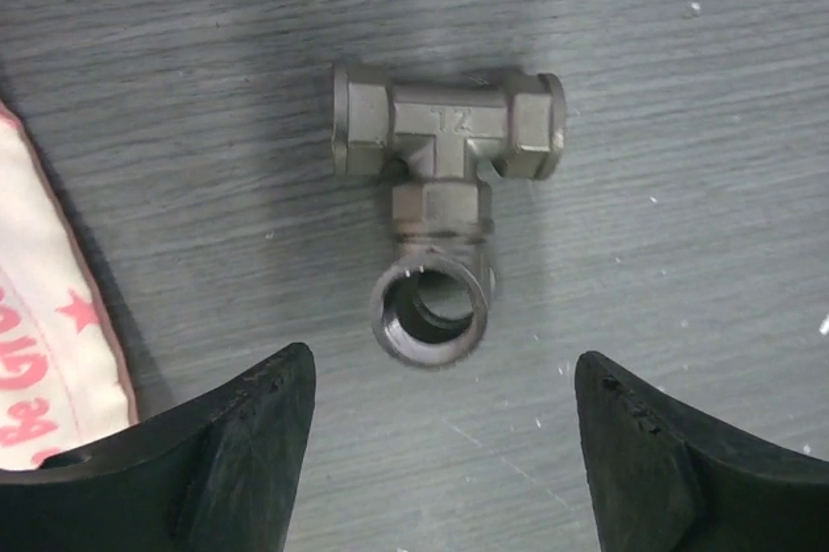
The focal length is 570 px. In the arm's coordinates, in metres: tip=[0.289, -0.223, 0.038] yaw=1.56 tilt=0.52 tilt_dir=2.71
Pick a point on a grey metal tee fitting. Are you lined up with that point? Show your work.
Grey metal tee fitting: pixel (439, 129)
Spot straight below the gripper: (426, 319)
Gap right in the picture ≈ 0.000 m
Gap up in the picture ≈ 0.058 m
Picture right, in the arm's axes = (cos(yaw), sin(yaw)) = (cos(1.56), sin(1.56)) = (0.011, 1.000)
Picture up, in the arm's axes = (-sin(yaw), cos(yaw)) = (-1.000, 0.011)
Move = gap right × picture right + gap up × picture up = 0.000 × (0.011, 1.000) + 0.058 × (-1.000, 0.011) = (-0.058, 0.001) m
Goal = tip + move = (0.289, -0.223) + (-0.058, 0.001) = (0.231, -0.222) m
Length of the move = √((-0.058)² + 0.001²) = 0.058 m
Lined up (within 0.02 m)? 0.058 ≥ 0.02, so no
